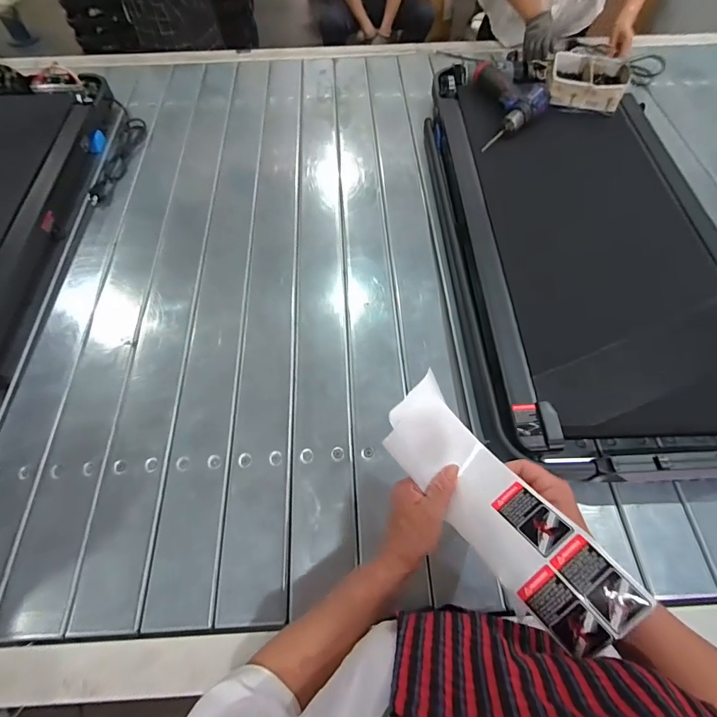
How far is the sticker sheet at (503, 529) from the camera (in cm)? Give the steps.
Edge pixels: (396, 406), (623, 638)
Actual span ≈ 29.6 cm
Apparent span = sqrt((623 - 396)^2 + (638 - 406)^2) = 325 px
Focal length ≈ 410 px
Depth = focal length * actual span / apparent span = 410 * 29.6 / 325 = 37.3 cm
